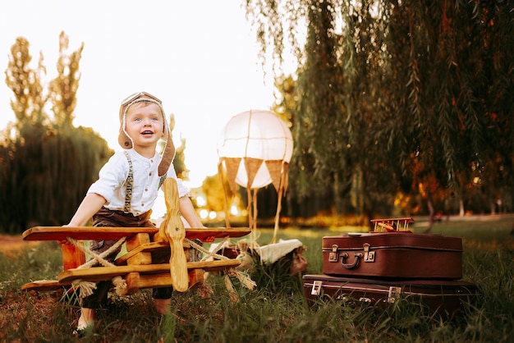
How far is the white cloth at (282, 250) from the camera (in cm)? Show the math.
Endpoints: (260, 258), (302, 243)
True size ≈ 38.4 cm
Size in pixels = sqrt((302 - 260)^2 + (258 - 243)^2) = 45 px
Focal length ≈ 470 px
Distance = focal length * true size / size in pixels = 470 * 38.4 / 45 = 401.1 cm
